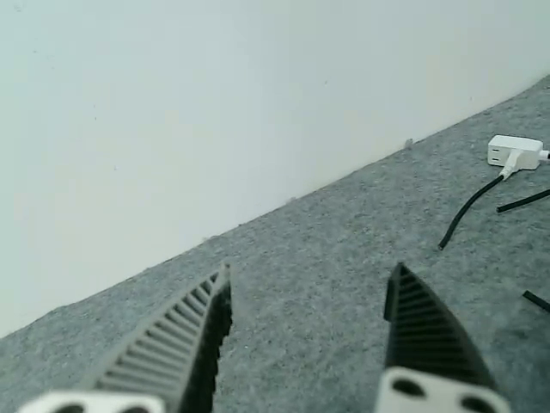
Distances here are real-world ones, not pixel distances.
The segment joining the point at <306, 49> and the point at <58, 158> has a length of 28.5 cm.
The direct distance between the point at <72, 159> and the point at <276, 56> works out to 23.7 cm.
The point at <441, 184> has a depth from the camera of 44.3 cm.
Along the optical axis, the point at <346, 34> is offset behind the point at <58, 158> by 7.3 cm.
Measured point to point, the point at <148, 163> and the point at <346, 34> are 27.0 cm apart.
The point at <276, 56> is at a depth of 42.6 cm.
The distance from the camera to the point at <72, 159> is 38.2 cm.
